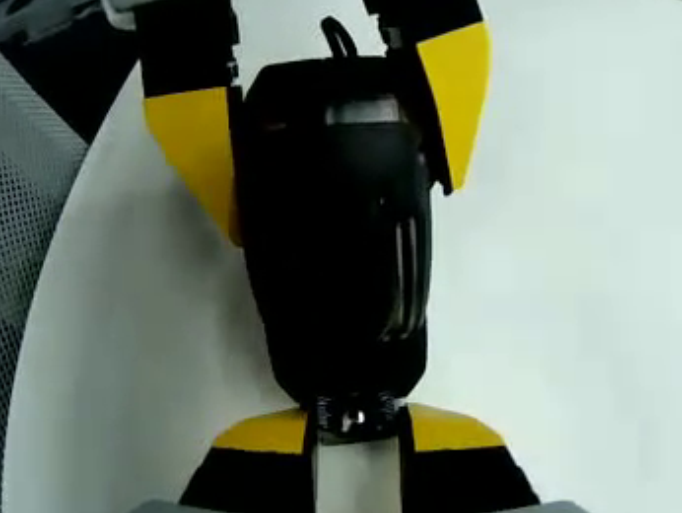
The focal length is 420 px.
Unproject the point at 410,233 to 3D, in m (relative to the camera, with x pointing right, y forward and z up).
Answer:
(0.016, 0.092, 0.005)

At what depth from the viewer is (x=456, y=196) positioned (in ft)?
0.594

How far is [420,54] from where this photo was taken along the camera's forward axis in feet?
0.311

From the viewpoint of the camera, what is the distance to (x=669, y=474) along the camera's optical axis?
10.2 centimetres

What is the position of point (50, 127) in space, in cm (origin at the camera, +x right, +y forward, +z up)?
(-18.0, 20.1, 7.3)

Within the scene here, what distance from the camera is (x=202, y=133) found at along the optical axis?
0.312 ft

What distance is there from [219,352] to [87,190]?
12.9cm

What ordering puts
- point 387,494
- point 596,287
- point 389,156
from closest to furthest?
point 389,156, point 387,494, point 596,287

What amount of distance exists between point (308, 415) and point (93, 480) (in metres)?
0.091

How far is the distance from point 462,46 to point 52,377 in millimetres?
192

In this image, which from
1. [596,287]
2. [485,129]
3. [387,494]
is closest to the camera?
[387,494]

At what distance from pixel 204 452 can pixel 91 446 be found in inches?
1.86

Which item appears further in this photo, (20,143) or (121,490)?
(20,143)

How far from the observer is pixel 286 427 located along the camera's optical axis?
0.097 metres

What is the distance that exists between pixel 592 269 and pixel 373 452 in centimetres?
11.6

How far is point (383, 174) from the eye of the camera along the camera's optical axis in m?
0.088

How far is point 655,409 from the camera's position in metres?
0.118

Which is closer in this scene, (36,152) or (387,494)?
(387,494)

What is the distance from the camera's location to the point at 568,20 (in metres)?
0.292

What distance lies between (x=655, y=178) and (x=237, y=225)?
217 mm

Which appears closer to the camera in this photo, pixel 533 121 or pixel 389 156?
pixel 389 156

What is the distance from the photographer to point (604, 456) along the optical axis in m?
0.113

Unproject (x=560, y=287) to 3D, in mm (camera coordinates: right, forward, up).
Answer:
(88, 152, -14)
